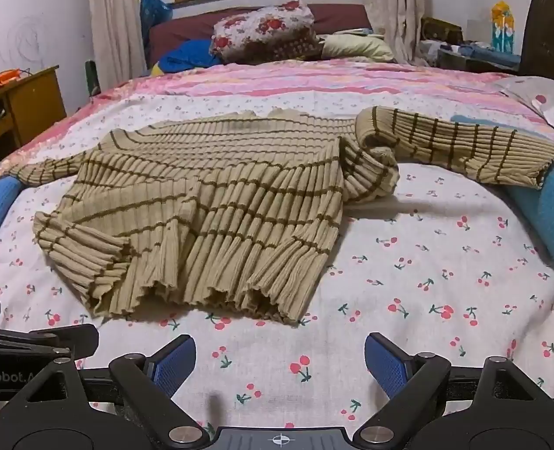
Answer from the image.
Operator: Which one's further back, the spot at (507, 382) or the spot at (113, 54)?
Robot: spot at (113, 54)
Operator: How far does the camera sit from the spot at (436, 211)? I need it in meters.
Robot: 0.287
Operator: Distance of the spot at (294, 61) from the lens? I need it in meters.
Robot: 1.185
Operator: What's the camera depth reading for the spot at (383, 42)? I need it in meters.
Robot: 1.527
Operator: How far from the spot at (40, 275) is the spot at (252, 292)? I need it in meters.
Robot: 0.221
